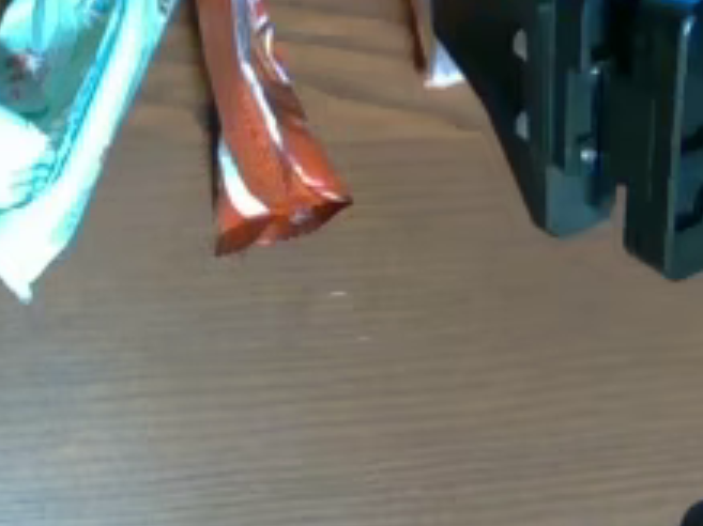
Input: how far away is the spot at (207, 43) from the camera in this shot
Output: The spot at (207, 43) sits 0.325 m from the camera.
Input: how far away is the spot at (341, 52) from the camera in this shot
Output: The spot at (341, 52) sits 0.363 m from the camera.
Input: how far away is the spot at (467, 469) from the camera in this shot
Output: The spot at (467, 469) sits 0.392 m from the camera.
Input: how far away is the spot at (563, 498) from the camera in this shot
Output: The spot at (563, 498) sits 0.411 m from the camera.
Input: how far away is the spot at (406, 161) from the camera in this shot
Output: The spot at (406, 161) sits 0.376 m from the camera.
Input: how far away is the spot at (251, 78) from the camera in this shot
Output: The spot at (251, 78) sits 0.324 m from the camera.
